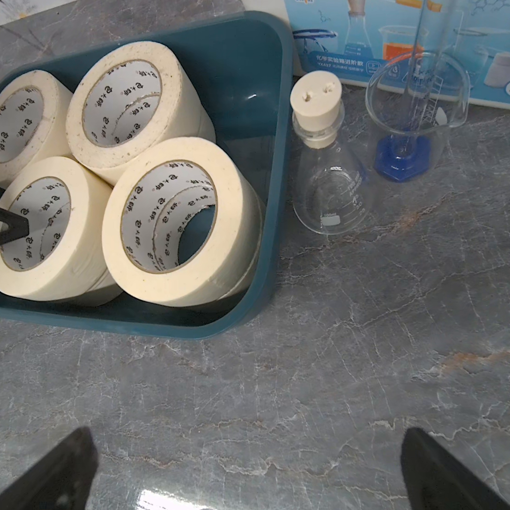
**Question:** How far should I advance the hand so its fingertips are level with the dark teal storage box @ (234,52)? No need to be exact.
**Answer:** ~27cm

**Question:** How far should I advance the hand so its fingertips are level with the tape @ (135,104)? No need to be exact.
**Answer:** ~29cm

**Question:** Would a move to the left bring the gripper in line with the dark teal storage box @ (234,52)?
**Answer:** yes

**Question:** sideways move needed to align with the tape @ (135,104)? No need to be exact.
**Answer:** left by 11cm

